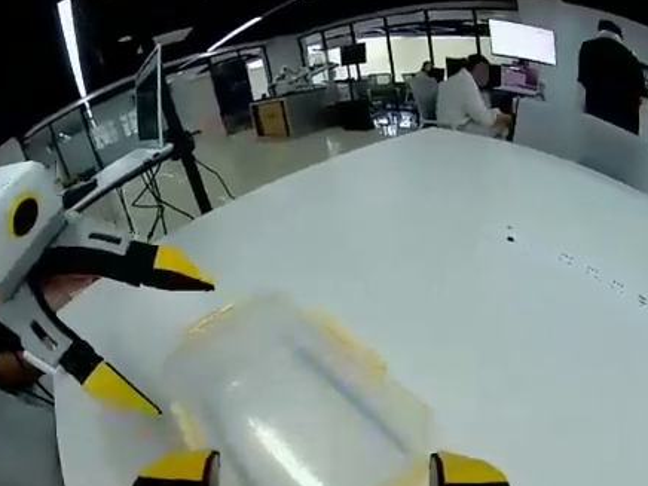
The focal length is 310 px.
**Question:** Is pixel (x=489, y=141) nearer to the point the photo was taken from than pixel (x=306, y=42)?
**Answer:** Yes

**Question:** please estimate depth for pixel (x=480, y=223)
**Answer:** About 408 mm.

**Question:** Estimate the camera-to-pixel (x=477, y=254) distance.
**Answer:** 348 mm.

